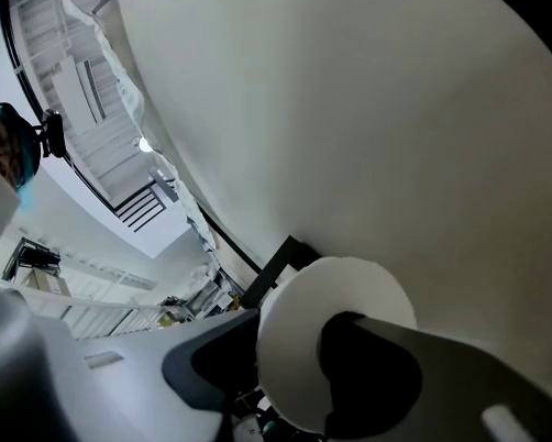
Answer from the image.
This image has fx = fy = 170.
Tell me which of pixel (414, 231) and pixel (218, 179) sits nearer to the lens.
pixel (414, 231)
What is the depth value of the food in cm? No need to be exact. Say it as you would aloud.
not in frame
depth of the toilet paper roll
Give it in cm. No need to be exact. Say it as you would aloud.
eight centimetres
What distance is there between pixel (194, 110) and pixel (328, 267) in cm? No need to be exact. Say it as you would aloud.
twenty centimetres
